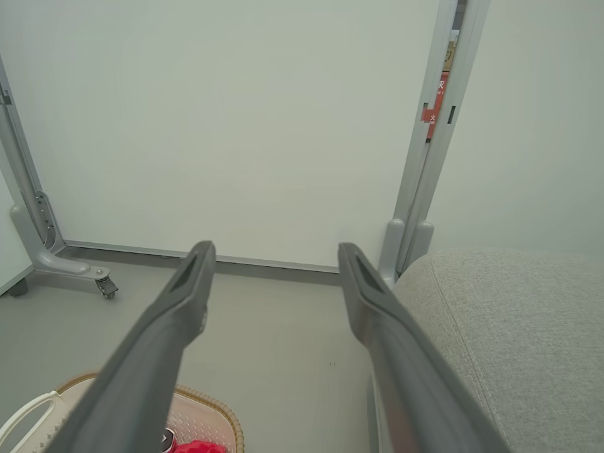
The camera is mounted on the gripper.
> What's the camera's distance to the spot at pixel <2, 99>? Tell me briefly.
Close to 62.9 cm.
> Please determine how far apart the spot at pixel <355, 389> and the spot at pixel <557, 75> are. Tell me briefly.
That's roughly 70.9 cm.
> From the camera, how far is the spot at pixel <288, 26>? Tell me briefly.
Approximately 58.9 cm.
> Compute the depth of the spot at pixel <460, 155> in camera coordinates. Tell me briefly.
Somewhere near 69.2 cm.
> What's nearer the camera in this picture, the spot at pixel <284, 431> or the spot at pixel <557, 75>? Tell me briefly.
Pretty sure it's the spot at pixel <284, 431>.
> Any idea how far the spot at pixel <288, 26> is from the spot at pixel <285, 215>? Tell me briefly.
Straight line: 40.6 cm.
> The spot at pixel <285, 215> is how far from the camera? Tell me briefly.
About 77.7 cm.
